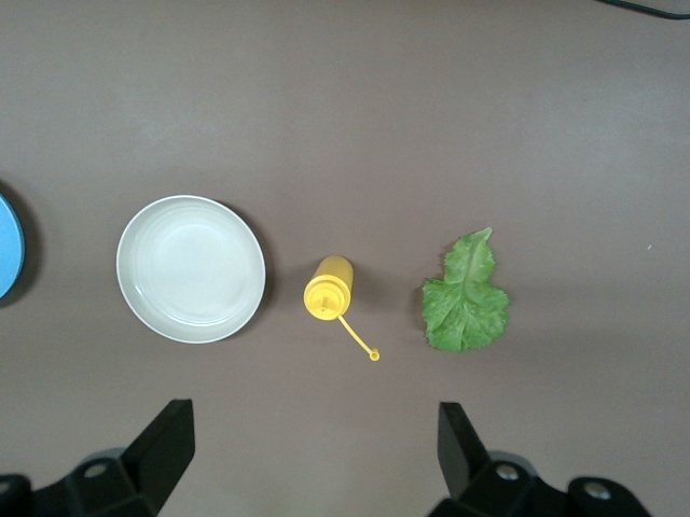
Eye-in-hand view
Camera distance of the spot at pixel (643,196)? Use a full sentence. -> The distance between the lens and the spot at pixel (643,196) is 52.8 cm.
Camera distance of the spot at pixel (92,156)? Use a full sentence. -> The distance between the lens and the spot at pixel (92,156) is 54.7 cm.
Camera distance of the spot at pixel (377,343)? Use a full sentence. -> The distance between the lens and the spot at pixel (377,343) is 57.7 cm.
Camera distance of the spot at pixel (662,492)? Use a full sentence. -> The distance between the lens and the spot at pixel (662,492) is 59.9 cm.
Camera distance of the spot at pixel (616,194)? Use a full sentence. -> The distance between the lens and the spot at pixel (616,194) is 52.9 cm.
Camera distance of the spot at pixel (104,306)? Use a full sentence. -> The distance between the lens and the spot at pixel (104,306) is 58.4 cm.
